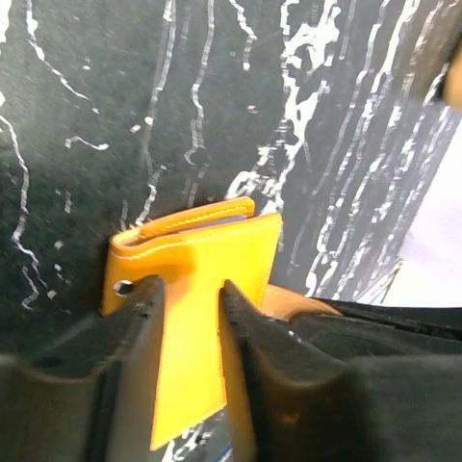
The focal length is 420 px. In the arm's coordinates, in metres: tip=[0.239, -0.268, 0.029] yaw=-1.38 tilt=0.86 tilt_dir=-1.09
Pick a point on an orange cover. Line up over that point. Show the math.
Orange cover: at (197, 260)
Where the gripper would land: (183, 282)
Error right in the image: about 0.007 m
Error up in the image: about 0.006 m
Image right, in the arm's axes = (cos(yaw), sin(yaw)) = (cos(-1.38), sin(-1.38)) = (0.190, -0.982)
Image up, in the arm's axes = (-sin(yaw), cos(yaw)) = (0.982, 0.190)
Move = error right * image right + error up * image up = 0.007 * (0.190, -0.982) + 0.006 * (0.982, 0.190) = (0.007, -0.006) m
Target = tip + move = (0.239, -0.268) + (0.007, -0.006) = (0.246, -0.274) m
Distance to move = sqrt(0.007^2 + (-0.006)^2) = 0.009 m
Lined up before moving (within 0.02 m)? 0.009 < 0.02, so yes
